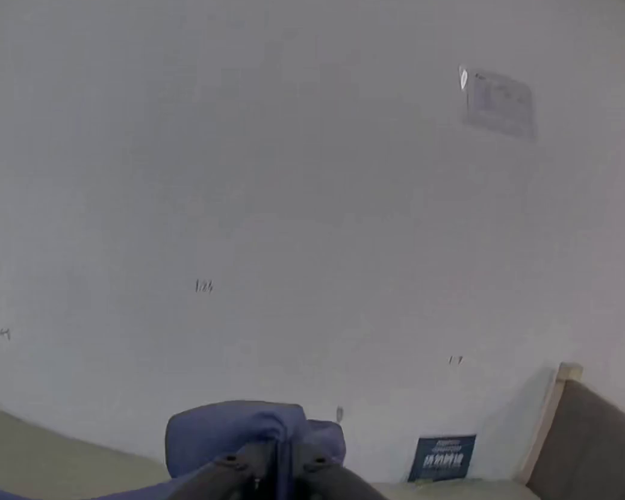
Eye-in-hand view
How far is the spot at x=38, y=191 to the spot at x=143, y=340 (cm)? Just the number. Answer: 48.7
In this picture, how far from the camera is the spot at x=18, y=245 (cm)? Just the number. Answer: 69.2
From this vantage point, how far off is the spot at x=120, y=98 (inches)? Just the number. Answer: 27.2
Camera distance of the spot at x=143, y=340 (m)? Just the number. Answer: 0.719
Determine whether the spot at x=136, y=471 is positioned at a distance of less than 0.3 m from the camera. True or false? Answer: False
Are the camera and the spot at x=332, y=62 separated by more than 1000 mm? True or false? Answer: False
